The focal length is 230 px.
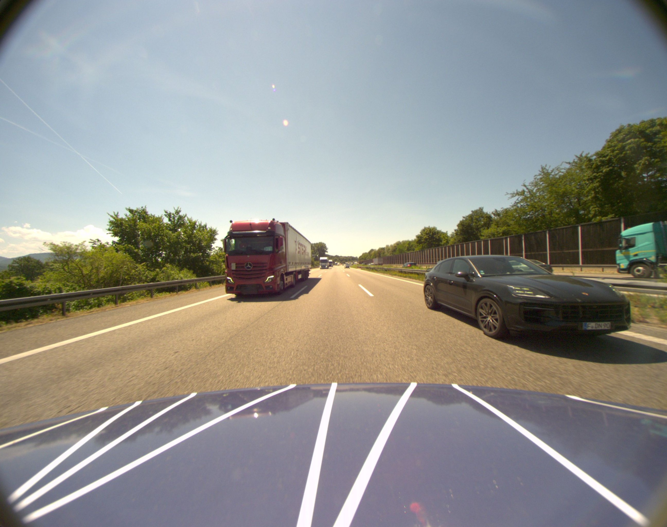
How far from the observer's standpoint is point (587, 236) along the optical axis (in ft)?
86.6

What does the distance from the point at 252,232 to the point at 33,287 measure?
365 inches

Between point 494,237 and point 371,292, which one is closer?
point 371,292

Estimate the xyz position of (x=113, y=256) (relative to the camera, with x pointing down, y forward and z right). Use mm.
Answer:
(-644, 15313, -14491)

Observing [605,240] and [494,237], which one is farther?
[494,237]

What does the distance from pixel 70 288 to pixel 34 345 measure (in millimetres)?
8648

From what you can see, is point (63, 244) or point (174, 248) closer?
point (63, 244)

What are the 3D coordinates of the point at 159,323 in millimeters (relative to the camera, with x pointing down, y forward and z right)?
(1770, 7190, -5389)

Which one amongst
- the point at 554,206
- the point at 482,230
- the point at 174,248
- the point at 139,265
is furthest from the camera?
the point at 482,230

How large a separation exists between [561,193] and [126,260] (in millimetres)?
43993

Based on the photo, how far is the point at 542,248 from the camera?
1267 inches

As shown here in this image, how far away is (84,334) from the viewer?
624 centimetres

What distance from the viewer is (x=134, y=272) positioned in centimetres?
1586

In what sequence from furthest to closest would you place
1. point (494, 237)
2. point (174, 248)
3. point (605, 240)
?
point (494, 237) > point (605, 240) > point (174, 248)

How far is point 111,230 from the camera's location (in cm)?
2067

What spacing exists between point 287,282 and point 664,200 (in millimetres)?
32647

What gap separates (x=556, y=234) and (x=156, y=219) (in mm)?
45784

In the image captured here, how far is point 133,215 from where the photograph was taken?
20.9 metres

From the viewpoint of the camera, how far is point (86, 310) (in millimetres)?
10490

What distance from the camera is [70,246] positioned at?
12.6 m

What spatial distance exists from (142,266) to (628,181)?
4233cm

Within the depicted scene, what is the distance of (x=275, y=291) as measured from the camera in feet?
36.5

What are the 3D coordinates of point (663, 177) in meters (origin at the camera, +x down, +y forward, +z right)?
(-7.22, 19.13, 26.80)
